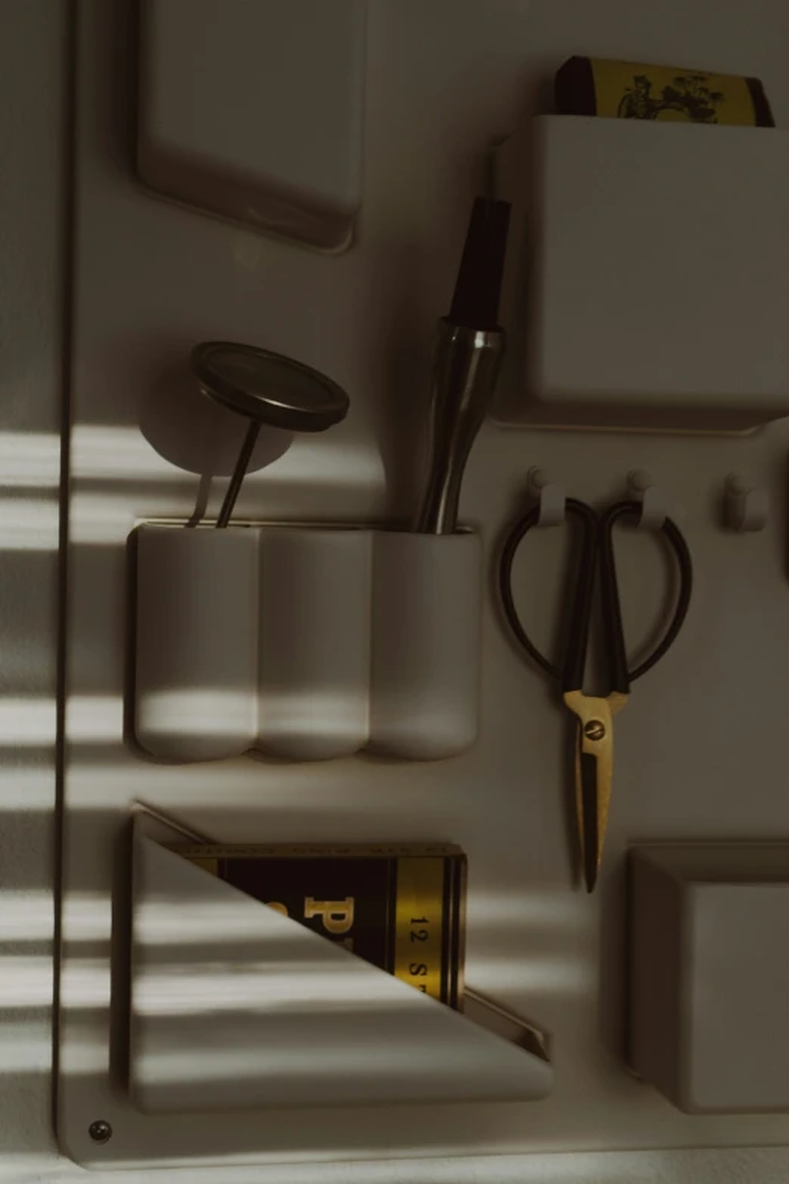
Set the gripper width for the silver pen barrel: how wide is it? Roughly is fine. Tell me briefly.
Roughly 1 in.
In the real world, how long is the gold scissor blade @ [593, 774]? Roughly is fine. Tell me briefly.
I make the gold scissor blade @ [593, 774] about 4 in.
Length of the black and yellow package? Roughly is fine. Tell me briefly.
Approximately 5 in.
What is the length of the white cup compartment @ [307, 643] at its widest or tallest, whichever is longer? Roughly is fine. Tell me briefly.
Maybe 6 in.
